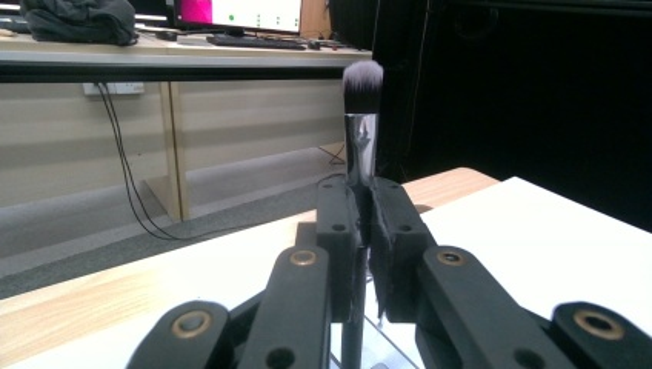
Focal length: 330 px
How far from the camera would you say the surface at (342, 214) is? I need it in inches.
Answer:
It's 3.4 in away.
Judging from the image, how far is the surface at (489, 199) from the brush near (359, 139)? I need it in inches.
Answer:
About 20.4 in apart.
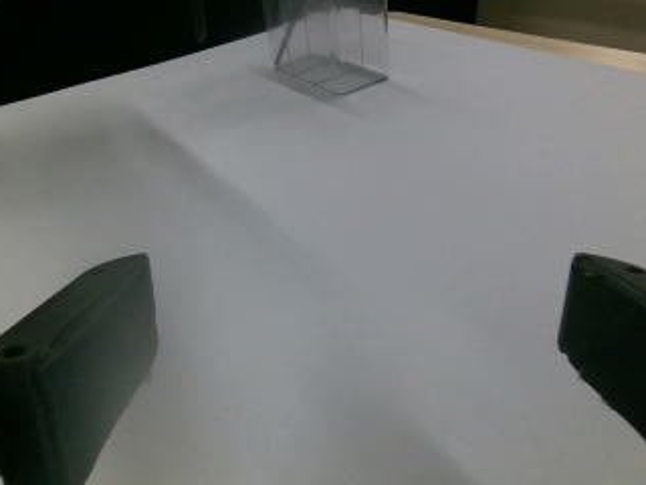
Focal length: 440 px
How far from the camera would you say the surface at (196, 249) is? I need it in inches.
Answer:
It's 9.7 in away.
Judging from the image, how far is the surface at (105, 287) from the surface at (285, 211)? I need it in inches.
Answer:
About 7.7 in apart.
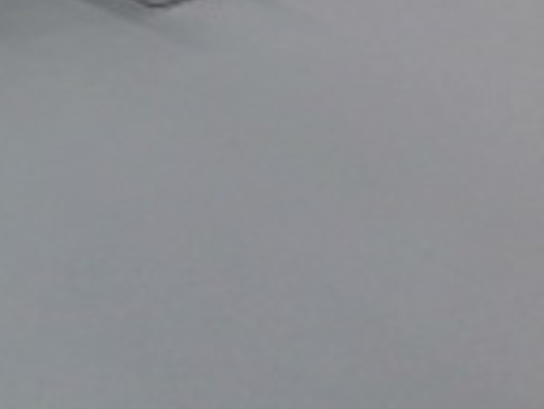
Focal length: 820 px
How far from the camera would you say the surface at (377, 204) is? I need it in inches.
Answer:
It's 10.6 in away.
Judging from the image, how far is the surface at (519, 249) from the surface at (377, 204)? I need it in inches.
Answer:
About 1.7 in apart.
